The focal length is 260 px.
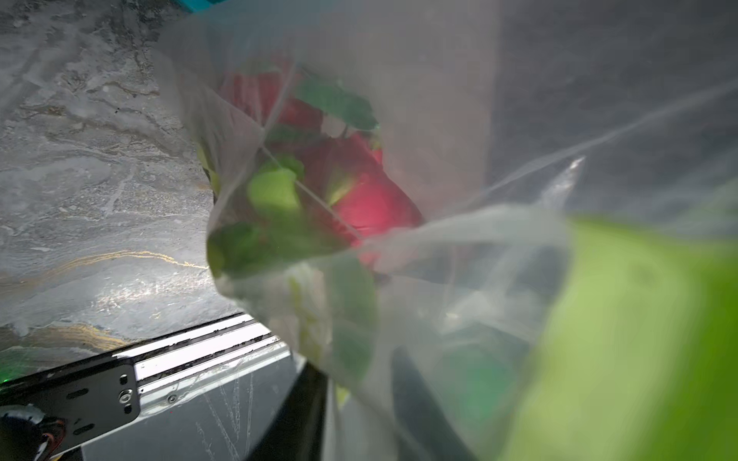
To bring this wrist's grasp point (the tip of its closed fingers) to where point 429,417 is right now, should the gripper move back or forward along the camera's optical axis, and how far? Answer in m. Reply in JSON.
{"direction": "back", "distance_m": 0.028}

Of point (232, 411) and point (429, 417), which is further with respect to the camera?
point (232, 411)

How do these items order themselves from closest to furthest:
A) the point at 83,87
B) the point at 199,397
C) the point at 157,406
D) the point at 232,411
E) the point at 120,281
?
the point at 83,87 → the point at 120,281 → the point at 157,406 → the point at 199,397 → the point at 232,411

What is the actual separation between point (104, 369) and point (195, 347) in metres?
0.085

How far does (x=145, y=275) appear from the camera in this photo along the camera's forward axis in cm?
29.3

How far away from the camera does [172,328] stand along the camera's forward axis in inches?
12.52

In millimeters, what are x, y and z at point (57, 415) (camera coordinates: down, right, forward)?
(184, -304, 256)

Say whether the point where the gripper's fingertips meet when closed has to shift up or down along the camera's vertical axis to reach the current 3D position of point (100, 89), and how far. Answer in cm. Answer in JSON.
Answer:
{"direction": "up", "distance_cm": 16.9}

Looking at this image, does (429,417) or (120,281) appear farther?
(120,281)

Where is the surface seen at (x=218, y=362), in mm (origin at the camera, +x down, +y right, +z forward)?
(188, -201, 357)

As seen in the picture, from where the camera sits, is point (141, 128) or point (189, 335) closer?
point (141, 128)

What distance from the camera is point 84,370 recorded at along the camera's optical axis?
0.271 metres

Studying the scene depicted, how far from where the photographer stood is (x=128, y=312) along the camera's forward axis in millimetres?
290

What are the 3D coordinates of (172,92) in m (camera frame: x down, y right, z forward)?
(-0.131, -0.214, 0.287)

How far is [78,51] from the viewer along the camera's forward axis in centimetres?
24.1

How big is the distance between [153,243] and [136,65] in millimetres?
178

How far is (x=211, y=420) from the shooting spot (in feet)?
1.185

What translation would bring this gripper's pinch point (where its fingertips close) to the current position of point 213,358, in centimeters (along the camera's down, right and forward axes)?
(13.0, -20.5, 25.7)

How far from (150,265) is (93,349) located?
0.095 meters

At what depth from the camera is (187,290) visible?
322 millimetres

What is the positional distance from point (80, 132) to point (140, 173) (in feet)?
0.178

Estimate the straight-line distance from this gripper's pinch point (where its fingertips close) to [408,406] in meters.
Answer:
0.027

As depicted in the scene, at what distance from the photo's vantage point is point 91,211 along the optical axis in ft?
0.852

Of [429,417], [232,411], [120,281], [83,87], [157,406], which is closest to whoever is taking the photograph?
[429,417]

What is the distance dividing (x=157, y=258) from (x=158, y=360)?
0.121 m

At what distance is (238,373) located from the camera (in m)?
0.375

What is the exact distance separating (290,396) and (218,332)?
0.344 metres
